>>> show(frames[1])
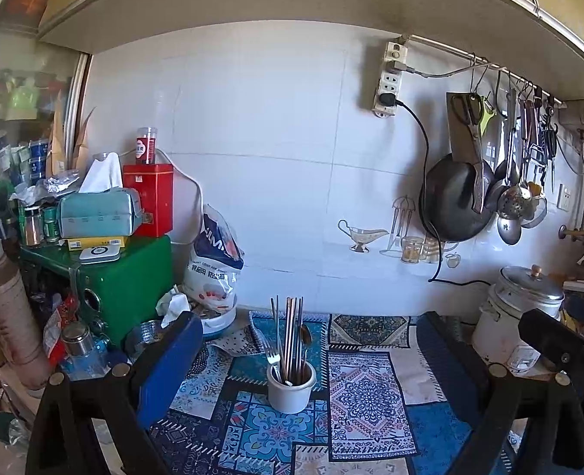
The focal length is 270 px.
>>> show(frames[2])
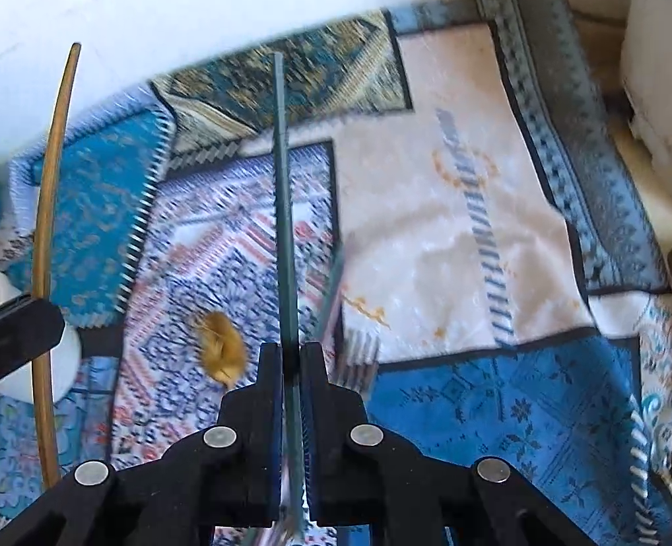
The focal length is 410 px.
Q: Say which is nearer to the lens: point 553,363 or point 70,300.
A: point 553,363
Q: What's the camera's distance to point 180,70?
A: about 34.4 centimeters
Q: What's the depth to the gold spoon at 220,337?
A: about 25.5 centimeters
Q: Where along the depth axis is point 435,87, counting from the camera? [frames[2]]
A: about 33.7 centimeters
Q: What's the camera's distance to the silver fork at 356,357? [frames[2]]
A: about 24.6 centimeters
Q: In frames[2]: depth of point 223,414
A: about 8.6 centimeters
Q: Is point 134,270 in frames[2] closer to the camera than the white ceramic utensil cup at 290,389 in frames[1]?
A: yep
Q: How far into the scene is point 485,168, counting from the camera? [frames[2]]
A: about 29.2 centimeters
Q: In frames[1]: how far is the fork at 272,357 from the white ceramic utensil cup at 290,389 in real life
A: about 7.8 centimeters
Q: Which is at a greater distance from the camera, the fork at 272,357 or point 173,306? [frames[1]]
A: point 173,306
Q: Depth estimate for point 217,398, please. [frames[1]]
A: about 46.6 centimeters
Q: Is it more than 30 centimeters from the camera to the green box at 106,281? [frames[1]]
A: yep
